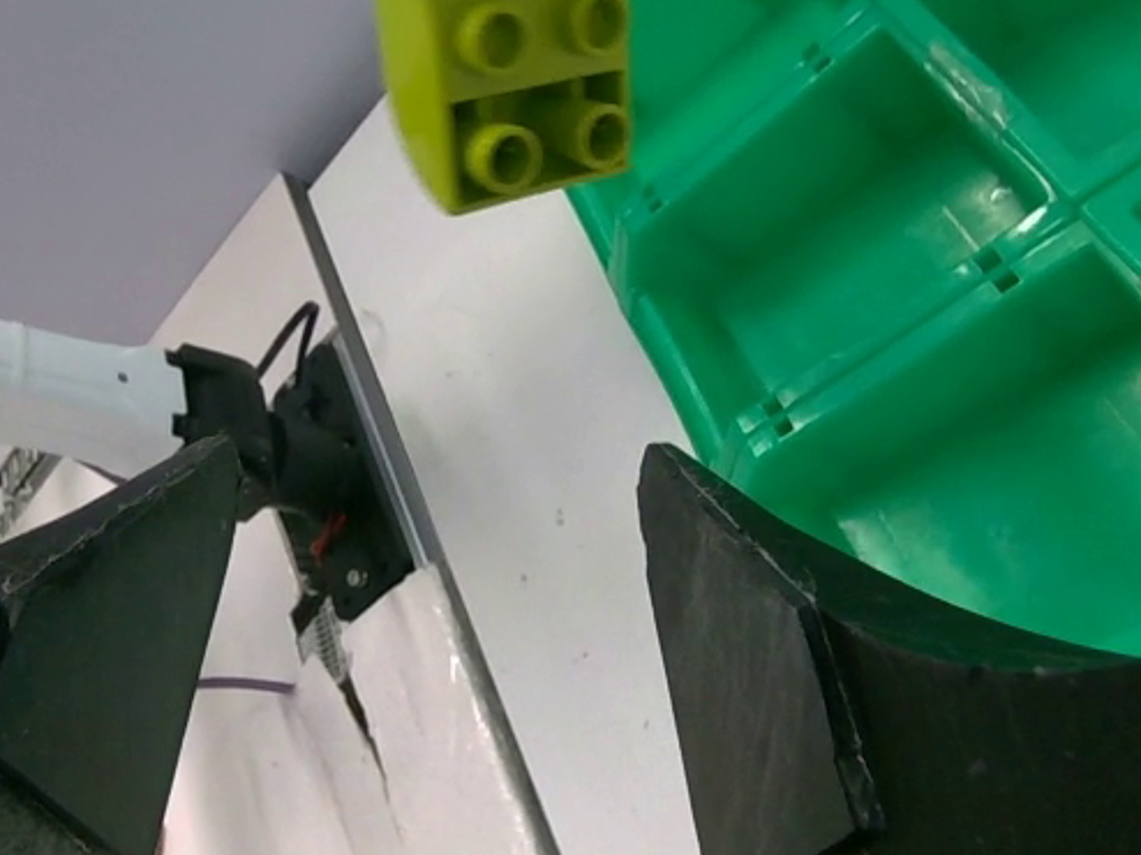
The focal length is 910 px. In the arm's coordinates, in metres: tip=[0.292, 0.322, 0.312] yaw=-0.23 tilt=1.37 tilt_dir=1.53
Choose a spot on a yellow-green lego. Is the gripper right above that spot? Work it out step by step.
Yellow-green lego: at (509, 15)
Where the gripper would land: (976, 619)
Gap right in the image ≈ 0.044 m, after correcting for the viewing angle (in raw pixels, the point is left of the landing spot)
Gap up in the image ≈ 0.043 m
Image right, in the arm's axes = (cos(yaw), sin(yaw)) = (cos(-0.23), sin(-0.23)) = (0.974, -0.228)
Image up, in the arm's axes = (-sin(yaw), cos(yaw)) = (0.228, 0.974)
Move = gap right × image right + gap up × image up = 0.044 × (0.974, -0.228) + 0.043 × (0.228, 0.974) = (0.053, 0.032) m
Target = tip + move = (0.292, 0.322) + (0.053, 0.032) = (0.345, 0.354) m
Distance to move = √(0.053² + 0.032²) = 0.062 m
Lined up (within 0.02 m)? 0.062 ≥ 0.02, so no
